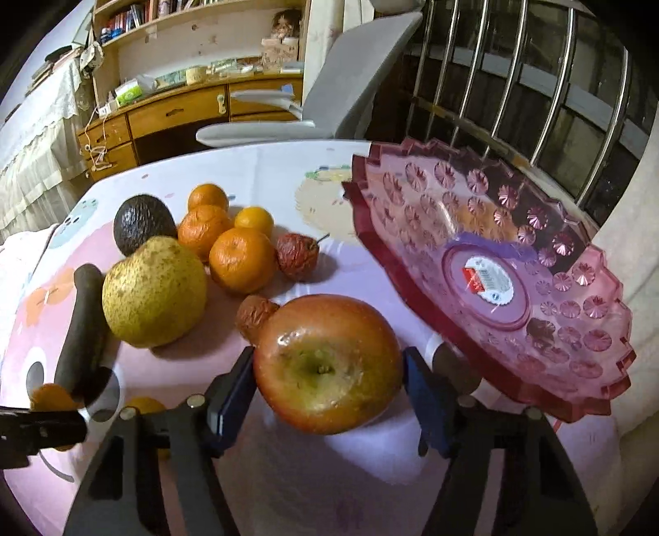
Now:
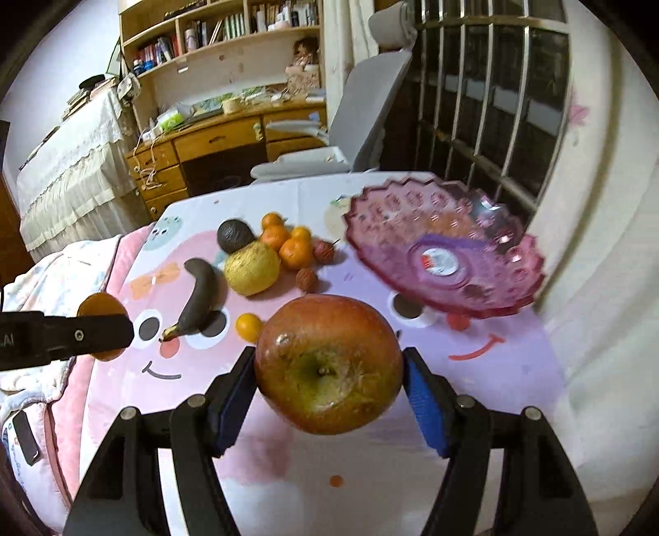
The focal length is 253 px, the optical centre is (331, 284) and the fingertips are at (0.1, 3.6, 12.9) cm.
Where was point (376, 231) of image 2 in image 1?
[396, 220]
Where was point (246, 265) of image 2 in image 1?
[130, 292]
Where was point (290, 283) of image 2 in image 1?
[228, 323]
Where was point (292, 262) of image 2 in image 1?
[232, 279]
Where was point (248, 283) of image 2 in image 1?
[137, 331]
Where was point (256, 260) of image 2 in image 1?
[149, 281]
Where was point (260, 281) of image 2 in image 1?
[160, 327]
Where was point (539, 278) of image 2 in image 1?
[625, 315]
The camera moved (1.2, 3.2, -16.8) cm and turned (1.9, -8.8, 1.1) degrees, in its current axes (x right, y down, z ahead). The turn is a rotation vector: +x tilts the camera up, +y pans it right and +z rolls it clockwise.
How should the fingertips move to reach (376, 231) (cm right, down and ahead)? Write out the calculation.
Match in image 1: (396, 220)
Lens distortion: small
Corrected for the turn = (396, 220) rotated by (-1.9, 8.8, -1.1) degrees = (437, 224)
Shift in x = 437 − 376 = 61 px
Pixels from centre = 437 − 331 = 106 px
Depth = (focal length × move right − pixels from centre × move ahead) ÷ shift = (253 × 1.2 − 106 × (-16.8)) ÷ 61 = (303.6 − (-1780.8)) ÷ 61 = 2084.4 ÷ 61 = 34.2 cm
Right of the camera ≈ 6.3 cm
Down from the camera ≈ -7.3 cm
From the fingertips = (right, down, depth) − fingertips = (6.3, -7.3, 34.2) − (0.1, 3.6, 12.9) = (6.2, -10.9, 21.3) cm
Would closing now pinch that exact spot? no
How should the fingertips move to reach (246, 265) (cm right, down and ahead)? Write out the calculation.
Match in image 1: (130, 292)
Lens distortion: too large to triangulate
Depth by eye ≈ 28.2 cm
Right of the camera ≈ -9.8 cm
Down from the camera ≈ -2.2 cm
From the fingertips = (right, down, depth) − fingertips = (-9.8, -2.2, 28.2) − (0.1, 3.6, 12.9) = (-9.9, -5.8, 15.3) cm
Would closing now pinch that exact spot? no
